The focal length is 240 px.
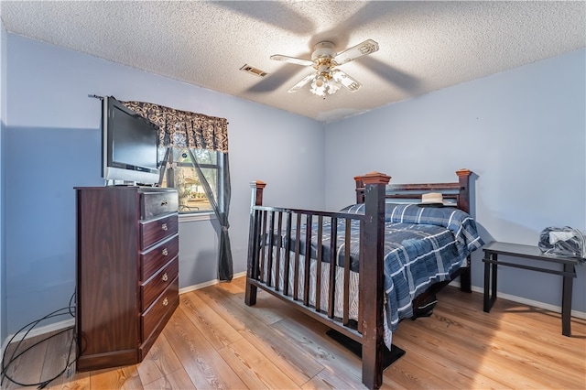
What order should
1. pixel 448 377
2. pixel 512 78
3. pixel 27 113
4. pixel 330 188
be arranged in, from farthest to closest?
pixel 330 188, pixel 512 78, pixel 27 113, pixel 448 377

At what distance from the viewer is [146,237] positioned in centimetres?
162

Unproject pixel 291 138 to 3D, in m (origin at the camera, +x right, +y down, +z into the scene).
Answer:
(-0.02, -0.87, 3.67)

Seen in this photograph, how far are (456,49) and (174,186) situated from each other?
3010mm

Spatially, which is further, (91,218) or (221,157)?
(221,157)

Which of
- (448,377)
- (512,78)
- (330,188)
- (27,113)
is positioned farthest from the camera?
(330,188)

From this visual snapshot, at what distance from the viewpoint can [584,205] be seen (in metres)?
2.04

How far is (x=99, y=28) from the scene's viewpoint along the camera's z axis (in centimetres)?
174

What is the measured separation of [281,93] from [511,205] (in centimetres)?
278

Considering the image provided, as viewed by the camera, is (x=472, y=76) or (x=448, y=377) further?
(x=472, y=76)

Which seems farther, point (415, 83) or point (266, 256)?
point (415, 83)

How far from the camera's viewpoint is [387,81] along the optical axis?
8.70 feet

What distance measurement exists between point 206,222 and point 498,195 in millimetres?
3204

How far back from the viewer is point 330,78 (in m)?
2.00

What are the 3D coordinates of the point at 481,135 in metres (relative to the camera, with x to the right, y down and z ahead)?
(2.06, -0.66, 2.59)

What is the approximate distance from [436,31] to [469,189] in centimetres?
172

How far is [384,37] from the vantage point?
1855 millimetres

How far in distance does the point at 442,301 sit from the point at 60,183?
3647 mm

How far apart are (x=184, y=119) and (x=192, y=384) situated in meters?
2.33

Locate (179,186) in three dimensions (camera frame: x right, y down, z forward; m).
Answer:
(-1.30, -0.10, 2.69)

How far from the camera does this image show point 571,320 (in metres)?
2.02

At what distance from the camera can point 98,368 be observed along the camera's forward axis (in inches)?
58.3

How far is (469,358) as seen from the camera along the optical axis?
1.56m
